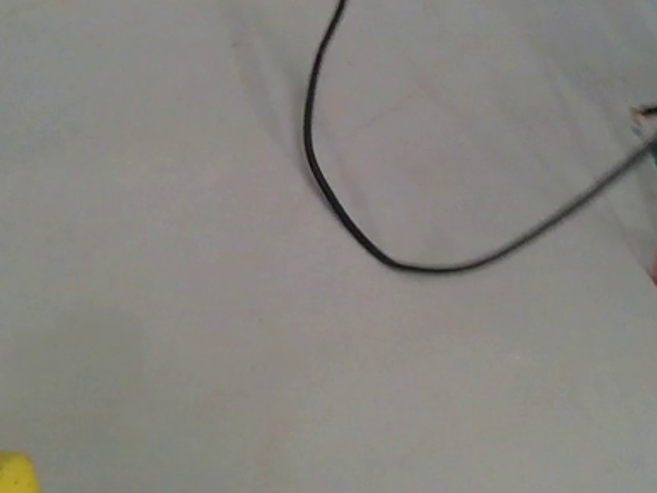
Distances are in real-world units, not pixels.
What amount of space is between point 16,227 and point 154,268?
3.6cm

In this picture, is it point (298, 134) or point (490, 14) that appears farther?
point (490, 14)

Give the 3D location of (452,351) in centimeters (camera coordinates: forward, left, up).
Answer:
(20.6, -3.9, -3.2)

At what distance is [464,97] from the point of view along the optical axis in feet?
0.729

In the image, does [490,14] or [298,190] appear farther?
[490,14]

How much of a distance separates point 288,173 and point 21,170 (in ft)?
0.237

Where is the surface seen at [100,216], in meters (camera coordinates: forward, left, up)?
(0.177, 0.060, 0.008)

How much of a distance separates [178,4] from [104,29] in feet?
0.076

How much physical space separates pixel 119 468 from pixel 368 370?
0.073m

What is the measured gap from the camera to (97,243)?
6.93 inches

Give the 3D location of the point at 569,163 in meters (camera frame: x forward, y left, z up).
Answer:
(0.233, -0.085, 0.029)

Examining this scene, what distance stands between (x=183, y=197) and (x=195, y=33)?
4.9 cm

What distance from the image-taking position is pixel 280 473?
183 mm

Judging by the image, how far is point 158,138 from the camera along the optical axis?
0.609 feet

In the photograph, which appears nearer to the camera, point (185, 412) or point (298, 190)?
point (185, 412)

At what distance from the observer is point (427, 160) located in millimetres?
214

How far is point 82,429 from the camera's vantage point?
6.62 inches

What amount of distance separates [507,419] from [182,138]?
13.1 cm

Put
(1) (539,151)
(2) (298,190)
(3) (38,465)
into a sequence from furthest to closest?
(1) (539,151) > (2) (298,190) > (3) (38,465)

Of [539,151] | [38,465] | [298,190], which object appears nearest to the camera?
[38,465]

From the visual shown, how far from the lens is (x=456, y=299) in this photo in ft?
0.687

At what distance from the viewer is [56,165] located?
17.5 cm

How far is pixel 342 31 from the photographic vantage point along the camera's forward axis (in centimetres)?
21.0
